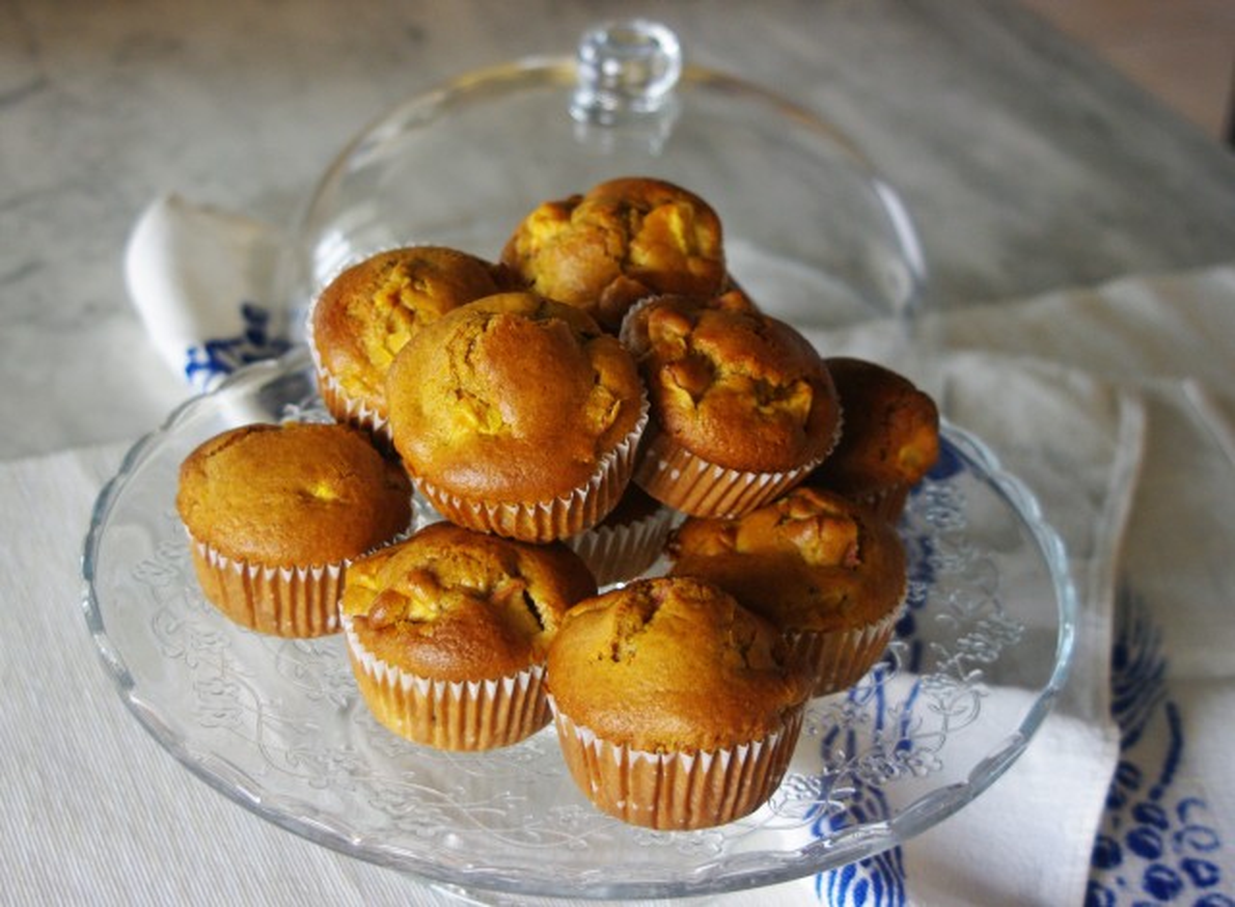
1. What's the distance to the pile of muffin at pixel (577, 502) from the camera position? No need to be exact.
Approx. 64 centimeters
2. Range to the cracked muffin top at pixel (512, 398)? No need to be exact.
Approx. 63 centimeters
3. Length of the straight line joining the muffin at pixel (674, 703) and the cracked muffin top at pixel (512, 398)? No need to be exact.
Approx. 10 centimeters
